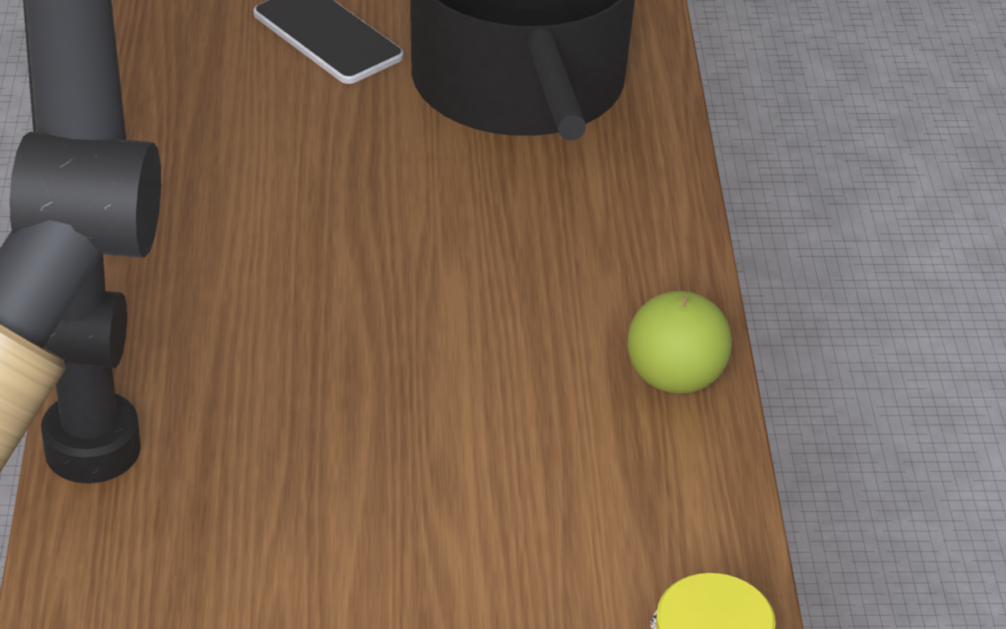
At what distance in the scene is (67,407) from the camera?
5.111 ft

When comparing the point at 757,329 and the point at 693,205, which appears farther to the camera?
the point at 757,329

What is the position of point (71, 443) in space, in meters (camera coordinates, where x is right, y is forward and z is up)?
(-0.308, 1.571, -0.092)

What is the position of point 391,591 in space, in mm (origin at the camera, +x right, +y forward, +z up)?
(-77, 1525, -192)

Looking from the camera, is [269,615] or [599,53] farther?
[599,53]

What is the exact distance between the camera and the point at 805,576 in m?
2.445

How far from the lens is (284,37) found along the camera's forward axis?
2.009m

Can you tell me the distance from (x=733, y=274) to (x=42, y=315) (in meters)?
0.894

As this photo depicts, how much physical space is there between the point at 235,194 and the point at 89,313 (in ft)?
1.175

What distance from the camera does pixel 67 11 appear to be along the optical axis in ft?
3.398

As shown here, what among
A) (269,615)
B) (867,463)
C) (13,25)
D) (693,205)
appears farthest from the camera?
(13,25)

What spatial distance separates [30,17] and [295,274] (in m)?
0.734

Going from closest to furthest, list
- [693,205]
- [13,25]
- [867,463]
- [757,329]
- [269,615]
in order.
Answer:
[269,615], [693,205], [867,463], [757,329], [13,25]

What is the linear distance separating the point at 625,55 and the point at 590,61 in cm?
6.3

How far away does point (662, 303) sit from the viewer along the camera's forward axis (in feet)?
5.425

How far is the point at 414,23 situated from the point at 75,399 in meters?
0.534

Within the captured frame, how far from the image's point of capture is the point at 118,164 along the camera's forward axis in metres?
0.985

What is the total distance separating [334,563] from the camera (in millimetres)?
1543

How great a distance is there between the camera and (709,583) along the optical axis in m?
1.407

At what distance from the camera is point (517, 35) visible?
184.5 cm

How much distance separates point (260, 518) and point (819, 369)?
4.139ft

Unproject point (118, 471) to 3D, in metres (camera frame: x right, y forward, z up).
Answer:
(-0.278, 1.589, -0.113)
